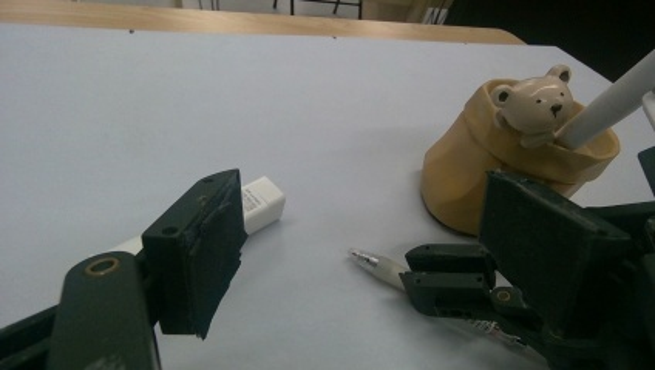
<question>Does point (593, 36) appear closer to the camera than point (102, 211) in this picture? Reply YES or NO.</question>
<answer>NO</answer>
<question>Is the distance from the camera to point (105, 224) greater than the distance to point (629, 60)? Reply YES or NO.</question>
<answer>NO</answer>
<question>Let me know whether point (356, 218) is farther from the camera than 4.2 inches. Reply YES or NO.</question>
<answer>YES</answer>
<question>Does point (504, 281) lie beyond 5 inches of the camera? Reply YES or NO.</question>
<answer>YES</answer>
